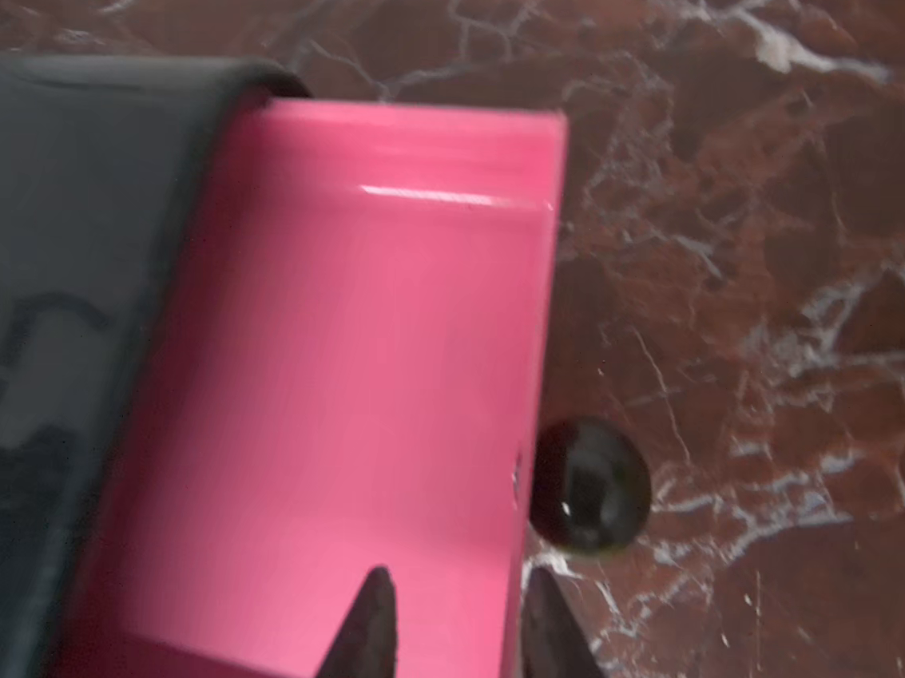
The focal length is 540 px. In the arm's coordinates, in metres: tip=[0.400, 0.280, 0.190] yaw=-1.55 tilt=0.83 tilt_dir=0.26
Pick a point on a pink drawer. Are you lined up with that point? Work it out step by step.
Pink drawer: at (335, 383)
Going straight down, the gripper lands at: (509, 555)
Error right in the picture: about -0.050 m
Error up in the picture: about 0.044 m
Picture right, in the arm's axes = (cos(yaw), sin(yaw)) = (cos(-1.55), sin(-1.55)) = (0.021, -1.000)
Picture up, in the arm's axes = (-sin(yaw), cos(yaw)) = (1.000, 0.021)
Move = error right * picture right + error up * picture up = -0.050 * (0.021, -1.000) + 0.044 * (1.000, 0.021) = (0.043, 0.051) m
Goal = tip + move = (0.400, 0.280) + (0.043, 0.051) = (0.443, 0.331) m
Length of the move = sqrt(0.043^2 + 0.051^2) = 0.067 m
Lined up (within 0.02 m)? 0.067 >= 0.02, so no
